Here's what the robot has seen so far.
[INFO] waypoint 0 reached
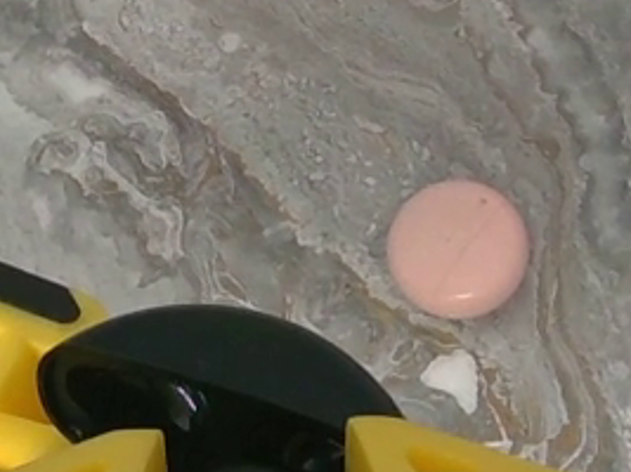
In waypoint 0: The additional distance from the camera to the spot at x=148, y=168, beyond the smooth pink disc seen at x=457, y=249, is 0.081 m.
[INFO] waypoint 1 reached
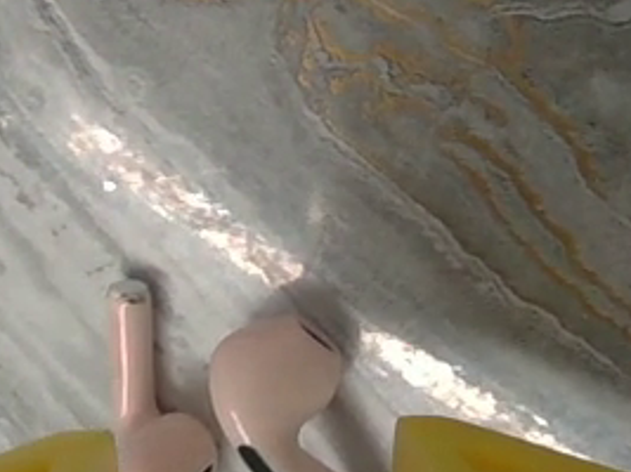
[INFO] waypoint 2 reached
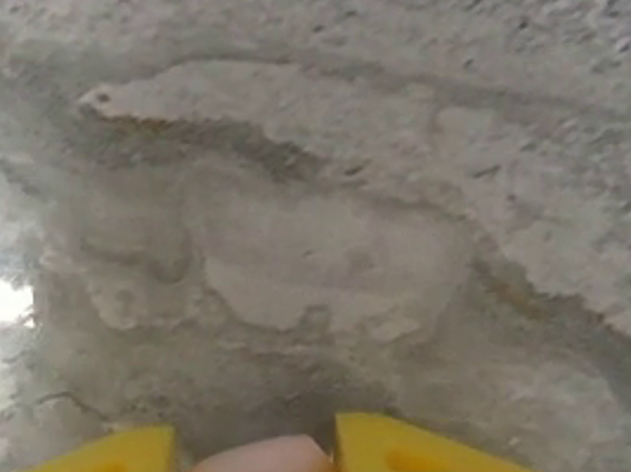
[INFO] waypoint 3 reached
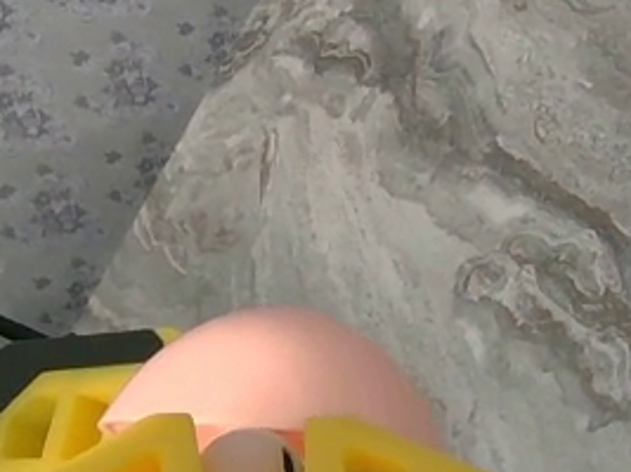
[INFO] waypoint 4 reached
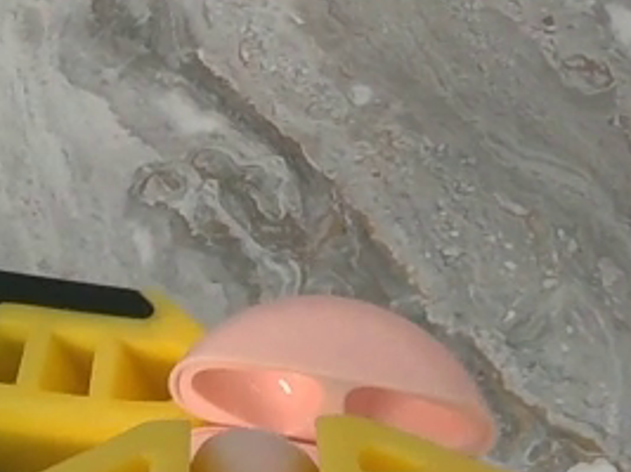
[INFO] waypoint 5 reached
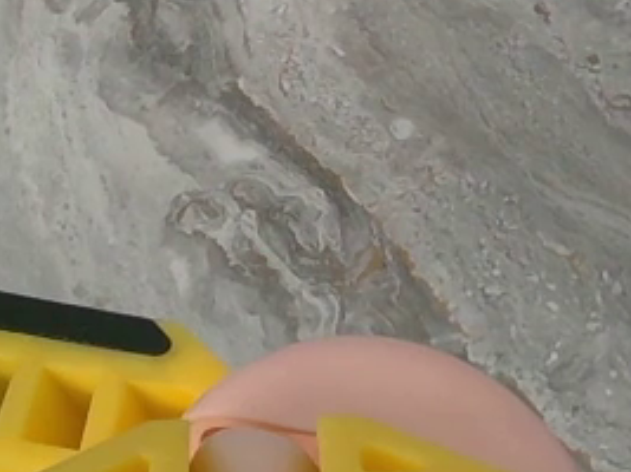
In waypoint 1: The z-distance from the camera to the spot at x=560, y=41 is 0.100 m.
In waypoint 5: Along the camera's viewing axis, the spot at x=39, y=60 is 0.479 m out.
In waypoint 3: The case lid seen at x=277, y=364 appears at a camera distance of 0.111 m.
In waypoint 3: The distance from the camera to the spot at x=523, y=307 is 0.412 m.
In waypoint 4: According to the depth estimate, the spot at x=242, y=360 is 0.129 m from the camera.
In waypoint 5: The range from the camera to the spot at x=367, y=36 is 0.431 m.
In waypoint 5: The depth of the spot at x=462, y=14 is 0.422 m.
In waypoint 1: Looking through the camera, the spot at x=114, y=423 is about 0.130 m away.
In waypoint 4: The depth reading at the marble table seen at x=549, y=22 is 0.394 m.
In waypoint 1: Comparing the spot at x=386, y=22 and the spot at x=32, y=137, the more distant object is the spot at x=32, y=137.
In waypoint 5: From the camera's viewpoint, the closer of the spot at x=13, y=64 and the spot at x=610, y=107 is the spot at x=610, y=107.
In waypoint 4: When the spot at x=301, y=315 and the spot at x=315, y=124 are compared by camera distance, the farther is the spot at x=315, y=124.
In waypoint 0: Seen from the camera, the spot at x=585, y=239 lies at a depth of 0.335 m.
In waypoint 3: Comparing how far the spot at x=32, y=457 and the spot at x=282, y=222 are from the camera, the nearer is the spot at x=32, y=457.
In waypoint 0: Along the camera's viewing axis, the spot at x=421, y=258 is 0.330 m out.
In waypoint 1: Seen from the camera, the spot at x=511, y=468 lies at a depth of 0.084 m.
